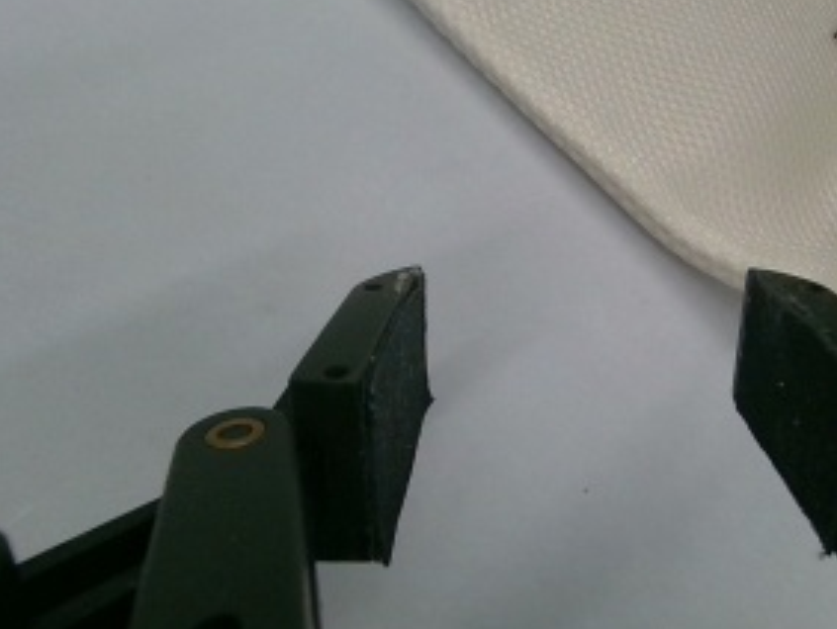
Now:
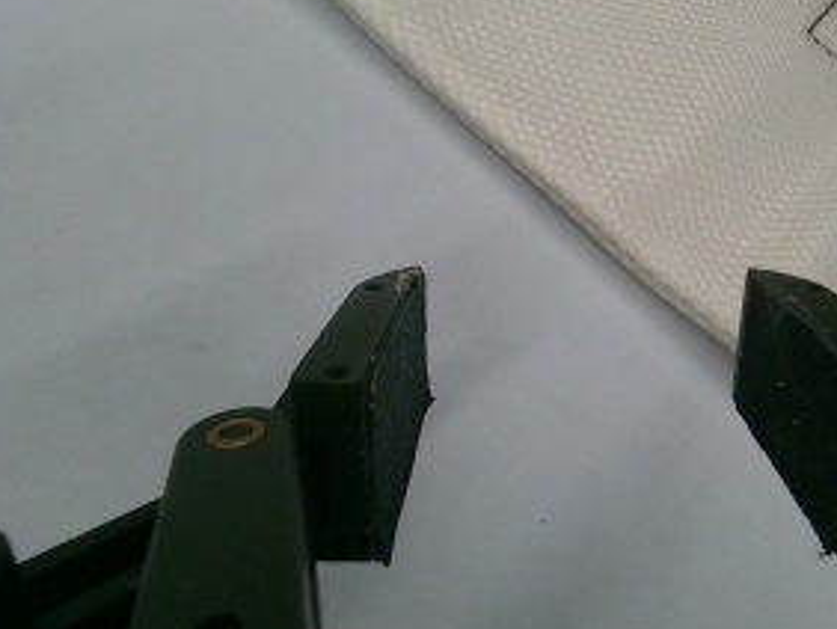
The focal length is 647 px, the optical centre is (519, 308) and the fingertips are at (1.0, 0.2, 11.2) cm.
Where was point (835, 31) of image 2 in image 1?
out of view
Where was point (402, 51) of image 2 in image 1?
[451, 26]
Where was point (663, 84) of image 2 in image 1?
[695, 76]
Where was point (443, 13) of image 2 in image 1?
out of view
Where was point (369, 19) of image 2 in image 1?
out of view
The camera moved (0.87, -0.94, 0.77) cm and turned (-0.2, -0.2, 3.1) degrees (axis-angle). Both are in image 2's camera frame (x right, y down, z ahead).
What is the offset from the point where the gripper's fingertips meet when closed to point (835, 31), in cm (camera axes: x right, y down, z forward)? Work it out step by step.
Match in image 1: out of view, so can't triangulate
Depth by eye ≈ 24.4 cm
Right of the camera ≈ 12.0 cm
Down from the camera ≈ -10.6 cm
From the fingertips = (right, down, depth) − fingertips = (12.0, -10.6, 24.4) − (1.0, 0.2, 11.2) = (11.0, -10.8, 13.2) cm
Between the fingers? no
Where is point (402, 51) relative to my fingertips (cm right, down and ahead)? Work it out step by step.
Match in image 1: (451, 26)
Lens distortion: small
Without the rotation = (451, 26) rotated by (0.2, 0.2, -3.1) degrees = (438, 27)
Parallax in x = 438 − 402 = 36 px
Pixels from centre = 438 − 519 = -81 px
Depth = (focal length × move right − pixels from centre × move ahead) ÷ parallax = (647 × 0.87 − (-81) × 0.77) ÷ 36 = (562.89 − (-62.37)) ÷ 36 = 625.26 ÷ 36 = 17.4 cm
Right of the camera = (x − centre x) × depth ÷ focal length = (402 − 519) × 17.4 ÷ 647 = -3.1 cm
Down from the camera = (y − centre y) × depth ÷ focal length = (51 − 308) × 17.4 ÷ 647 = -6.9 cm
From the fingertips = (right, down, depth) − fingertips = (-3.1, -6.9, 17.4) − (1.0, 0.2, 11.2) = (-4.1, -7.1, 6.2) cm
Between the fingers? no
